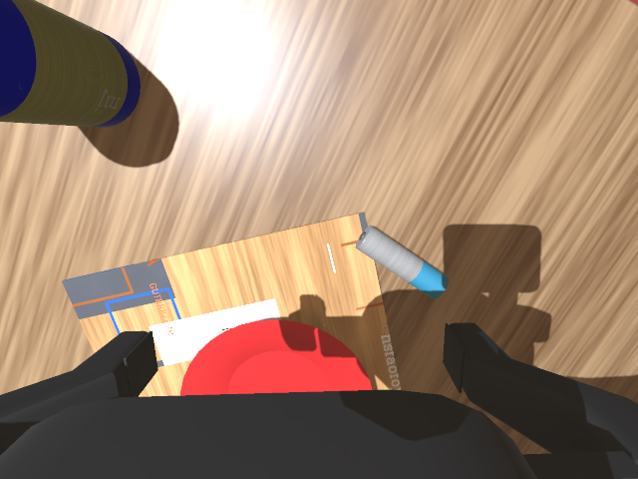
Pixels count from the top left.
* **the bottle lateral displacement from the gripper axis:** Left: 10.9 cm.
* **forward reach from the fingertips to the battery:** 12.4 cm.
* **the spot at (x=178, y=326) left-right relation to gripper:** Left.
